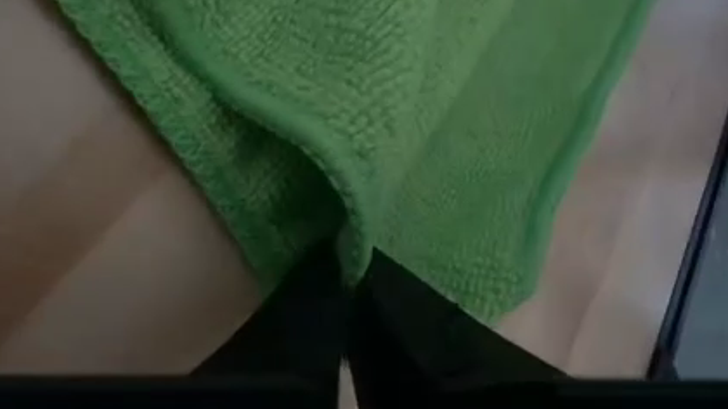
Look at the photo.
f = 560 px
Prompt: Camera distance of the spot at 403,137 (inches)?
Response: 4.6 inches.

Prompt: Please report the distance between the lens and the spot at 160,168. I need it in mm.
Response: 87 millimeters.

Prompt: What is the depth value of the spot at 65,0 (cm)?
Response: 7.4 centimeters.

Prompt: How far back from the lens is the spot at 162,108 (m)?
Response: 0.086 meters.

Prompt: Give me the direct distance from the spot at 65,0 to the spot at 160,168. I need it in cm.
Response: 2.9 centimeters.

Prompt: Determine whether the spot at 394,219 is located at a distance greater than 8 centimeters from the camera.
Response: Yes.

